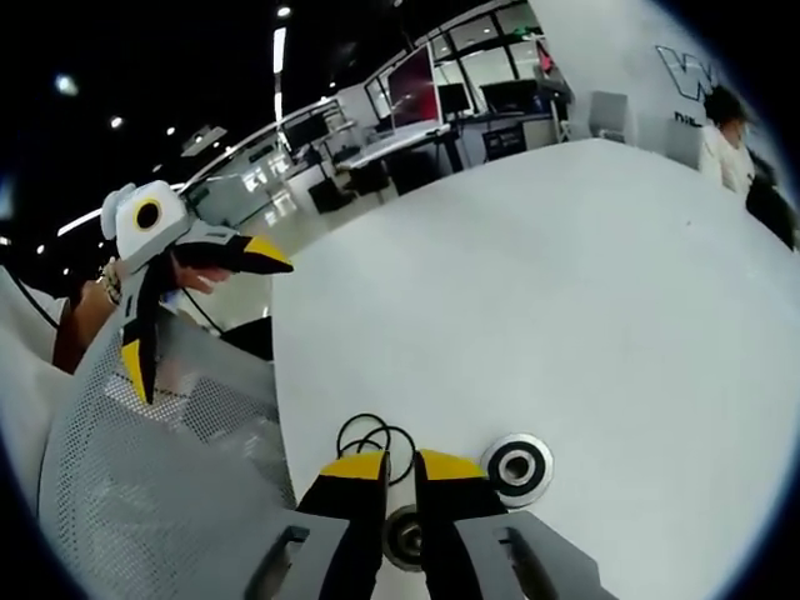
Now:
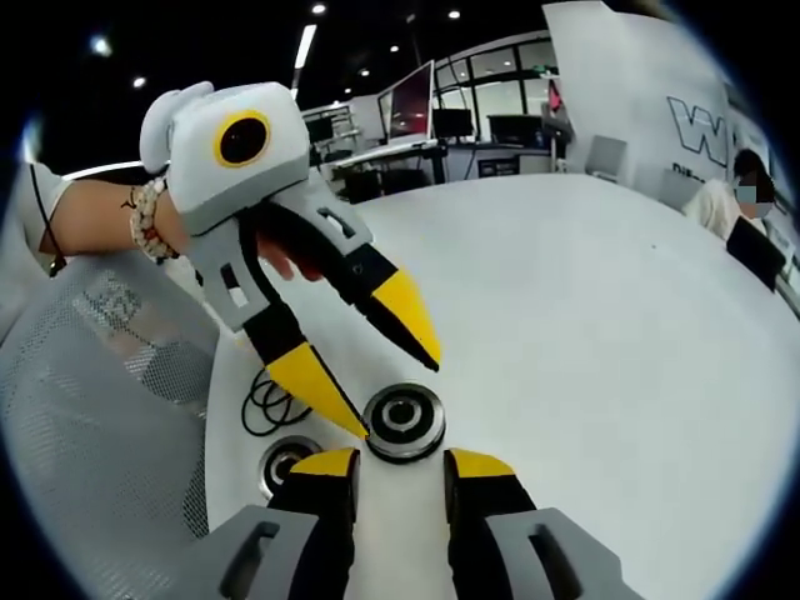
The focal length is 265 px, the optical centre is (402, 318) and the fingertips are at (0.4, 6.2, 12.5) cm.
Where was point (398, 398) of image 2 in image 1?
[511, 452]
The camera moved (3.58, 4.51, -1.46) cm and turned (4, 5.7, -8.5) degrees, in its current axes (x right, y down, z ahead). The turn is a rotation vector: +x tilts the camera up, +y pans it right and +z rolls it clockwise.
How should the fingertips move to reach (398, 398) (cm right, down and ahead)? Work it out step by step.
Same point in image 1: (511, 452)
Lens distortion: too large to triangulate
Depth by eye ≈ 13.3 cm
Right of the camera = (x − centre x) × depth ÷ focal length = (398 − 402) × 13.3 ÷ 265 = -0.2 cm
Down from the camera = (y − centre y) × depth ÷ focal length = (398 − 318) × 13.3 ÷ 265 = 4.0 cm
From the fingertips = (right, down, depth) − fingertips = (-0.2, 4.0, 13.3) − (0.4, 6.2, 12.5) = (-0.6, -2.2, 0.8) cm
Between the fingers? no
